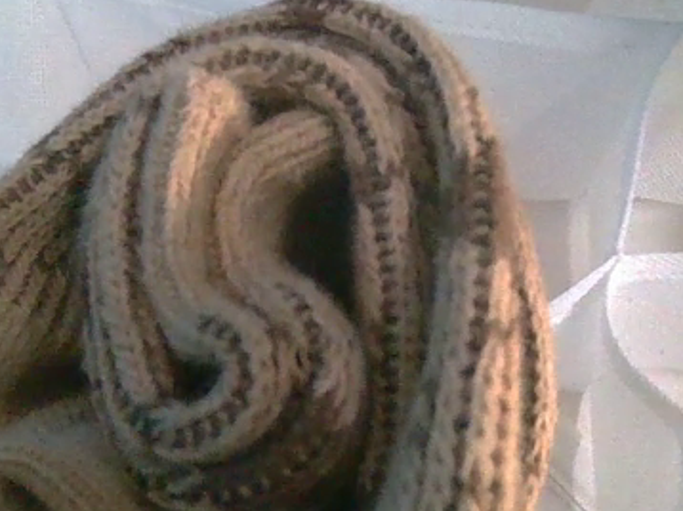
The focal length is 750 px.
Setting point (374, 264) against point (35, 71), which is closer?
point (374, 264)

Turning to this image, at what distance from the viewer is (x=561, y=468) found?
0.197 meters

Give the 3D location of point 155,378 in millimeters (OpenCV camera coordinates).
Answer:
(-15, 10, 60)

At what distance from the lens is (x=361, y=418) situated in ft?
0.192

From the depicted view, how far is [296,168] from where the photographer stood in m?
0.066

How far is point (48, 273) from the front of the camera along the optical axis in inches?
2.68

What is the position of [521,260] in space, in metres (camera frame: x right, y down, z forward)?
(0.015, 0.000, 0.060)

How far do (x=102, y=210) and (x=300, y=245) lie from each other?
0.018 meters

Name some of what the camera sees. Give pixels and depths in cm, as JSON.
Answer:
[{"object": "rolled argyle sock", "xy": [281, 382], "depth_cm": 5.6}]

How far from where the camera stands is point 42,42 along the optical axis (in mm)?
192

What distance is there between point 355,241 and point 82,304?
26 mm

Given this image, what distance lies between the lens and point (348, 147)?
0.064 meters

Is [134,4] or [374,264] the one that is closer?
[374,264]

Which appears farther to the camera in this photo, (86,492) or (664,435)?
(664,435)

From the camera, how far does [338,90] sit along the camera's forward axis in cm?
6.4

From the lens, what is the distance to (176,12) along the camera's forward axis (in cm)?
20.4
